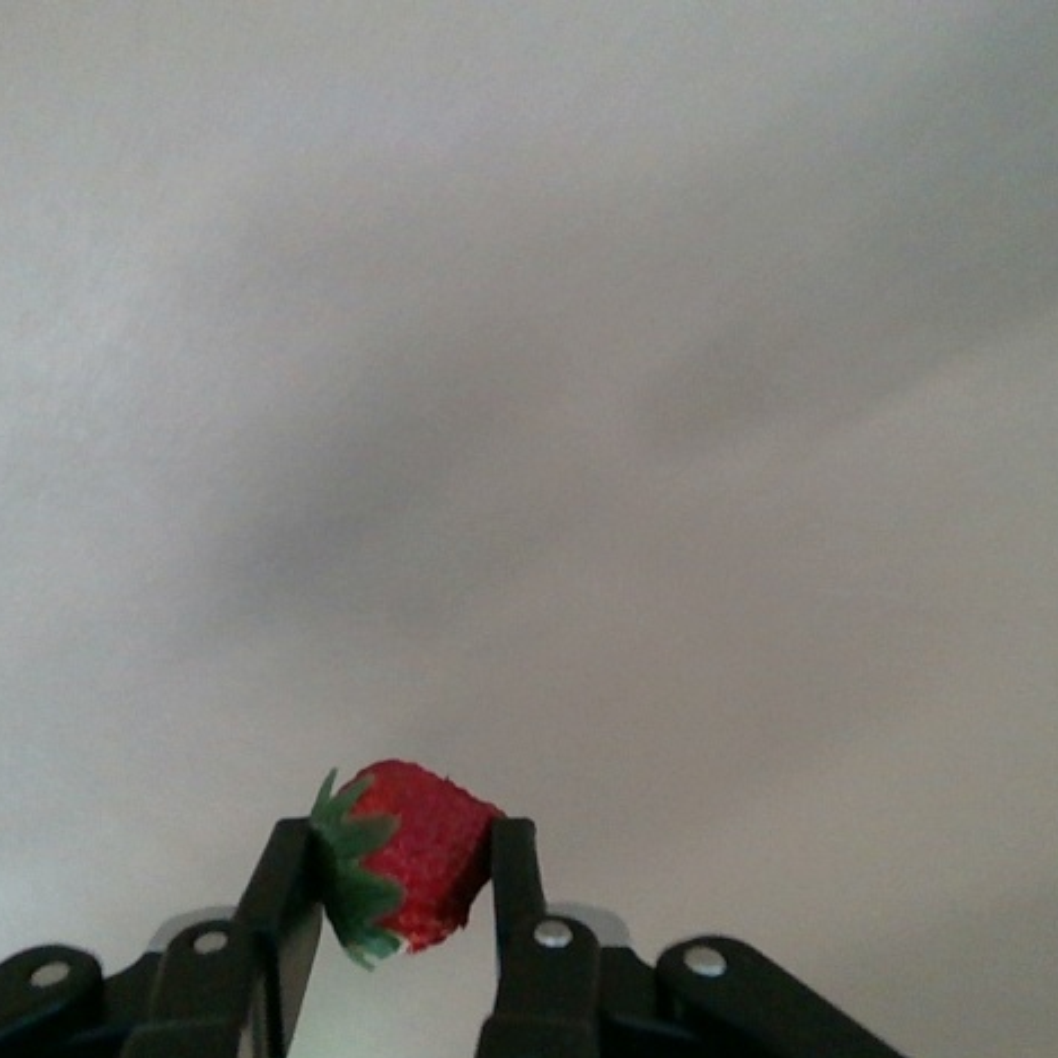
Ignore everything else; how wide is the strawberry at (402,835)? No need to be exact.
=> That'd be about 0.03 metres.
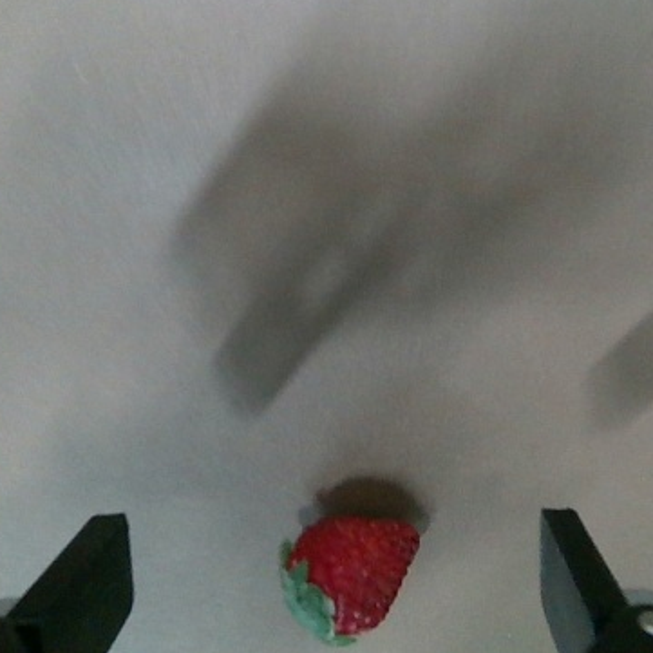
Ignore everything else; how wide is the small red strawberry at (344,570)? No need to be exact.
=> That'd be about 0.03 metres.
